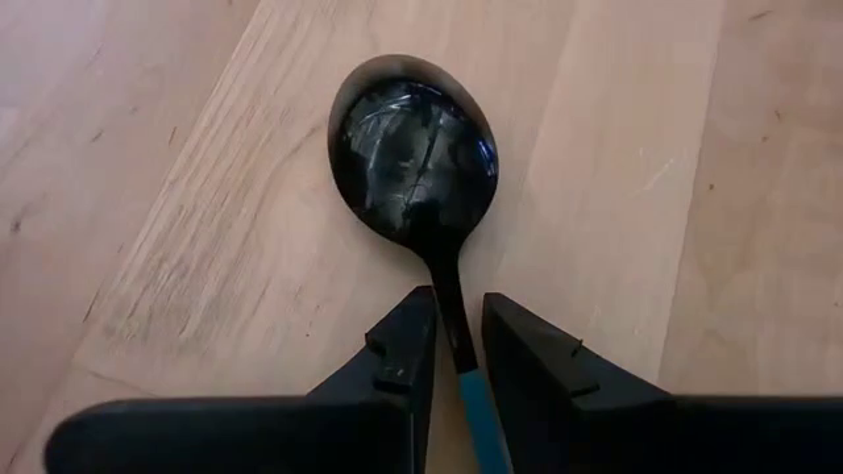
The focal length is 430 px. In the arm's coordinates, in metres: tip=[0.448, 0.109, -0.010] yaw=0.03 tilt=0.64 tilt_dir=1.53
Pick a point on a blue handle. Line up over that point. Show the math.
Blue handle: pixel (481, 416)
Going straight down, the gripper lands at: (464, 315)
Error right in the image ~ 0.001 m
Error up in the image ~ -0.023 m
Image right, in the arm's axes = (cos(yaw), sin(yaw)) = (cos(0.03), sin(0.03)) = (1.000, 0.030)
Image up, in the arm's axes = (-sin(yaw), cos(yaw)) = (-0.030, 1.000)
Move = error right * image right + error up * image up = 0.001 * (1.000, 0.030) + (-0.023) * (-0.030, 1.000) = (0.002, -0.023) m
Target = tip + move = (0.448, 0.109) + (0.002, -0.023) = (0.450, 0.086) m
Length of the move = sqrt(0.002**2 + (-0.023)**2) = 0.023 m
Already lined up (within 0.02 m)? 0.023 >= 0.02, so no
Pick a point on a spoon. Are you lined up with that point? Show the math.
Spoon: pixel (411, 142)
Going straight down, the gripper lands at: (464, 315)
Error right in the image ~ -0.014 m
Error up in the image ~ 0.036 m
Image right, in the arm's axes = (cos(yaw), sin(yaw)) = (cos(0.03), sin(0.03)) = (1.000, 0.030)
Image up, in the arm's axes = (-sin(yaw), cos(yaw)) = (-0.030, 1.000)
Move = error right * image right + error up * image up = -0.014 * (1.000, 0.030) + 0.036 * (-0.030, 1.000) = (-0.015, 0.036) m
Target = tip + move = (0.448, 0.109) + (-0.015, 0.036) = (0.433, 0.145) m
Length of the move = sqrt((-0.015)**2 + 0.036**2) = 0.039 m
Lined up (within 0.02 m)? 0.039 >= 0.02, so no
